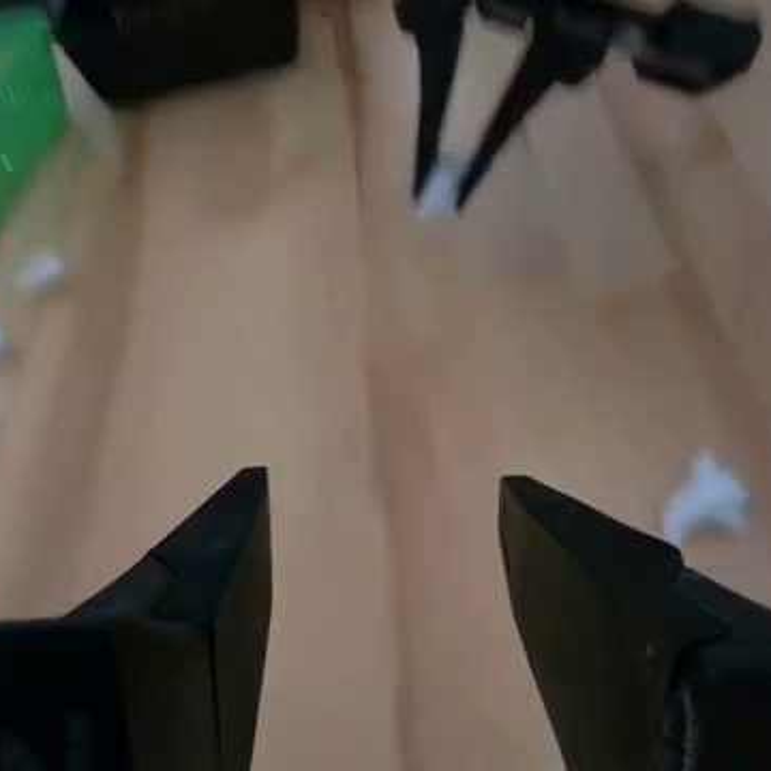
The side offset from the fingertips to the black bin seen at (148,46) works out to 13.6 centimetres left.
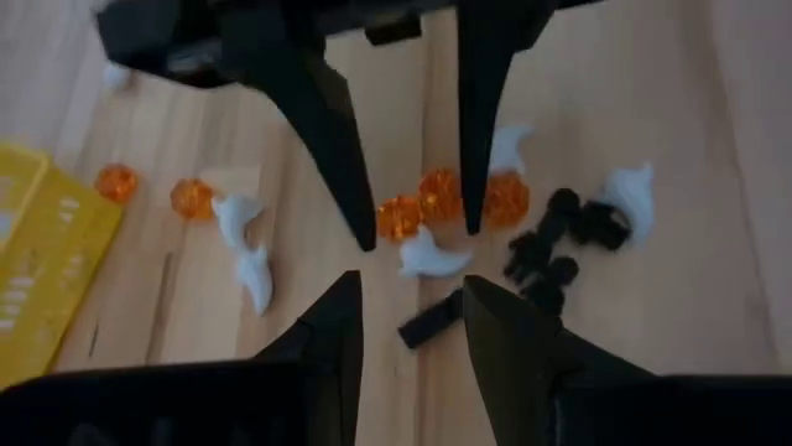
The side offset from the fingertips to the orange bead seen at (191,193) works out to 12.3 centimetres left.
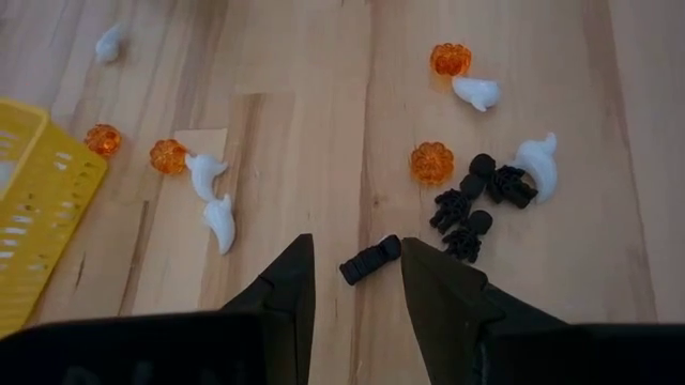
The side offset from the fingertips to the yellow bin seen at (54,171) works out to 18.4 centimetres left.
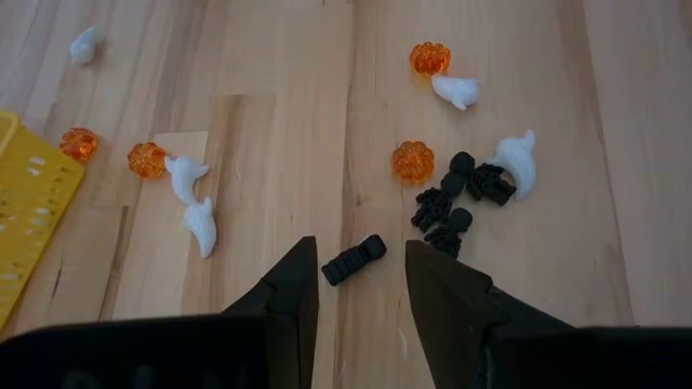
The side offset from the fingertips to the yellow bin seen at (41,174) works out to 19.5 centimetres left.
